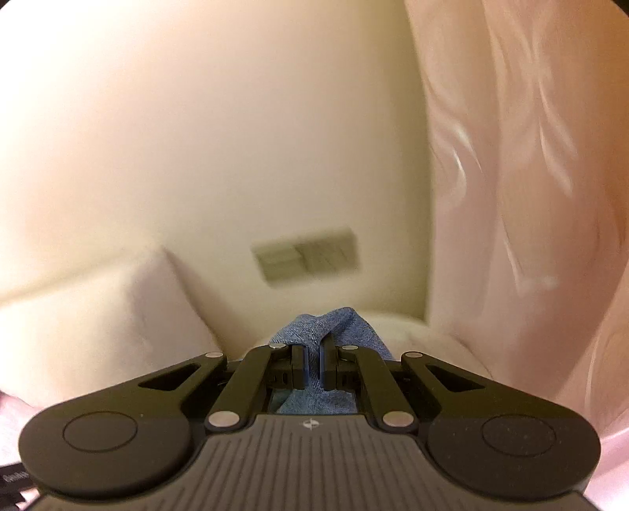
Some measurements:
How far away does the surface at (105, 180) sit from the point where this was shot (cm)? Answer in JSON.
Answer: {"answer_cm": 39.0}
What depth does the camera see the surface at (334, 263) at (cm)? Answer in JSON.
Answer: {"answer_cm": 51.0}
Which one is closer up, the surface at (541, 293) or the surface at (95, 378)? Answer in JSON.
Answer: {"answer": "surface at (541, 293)"}
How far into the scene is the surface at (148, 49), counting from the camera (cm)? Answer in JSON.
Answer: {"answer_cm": 27.6}
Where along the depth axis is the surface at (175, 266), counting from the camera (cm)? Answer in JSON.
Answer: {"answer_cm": 50.2}
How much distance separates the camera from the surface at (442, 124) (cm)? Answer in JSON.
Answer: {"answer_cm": 23.9}
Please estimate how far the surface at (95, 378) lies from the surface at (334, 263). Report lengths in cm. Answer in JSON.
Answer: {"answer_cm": 50.3}
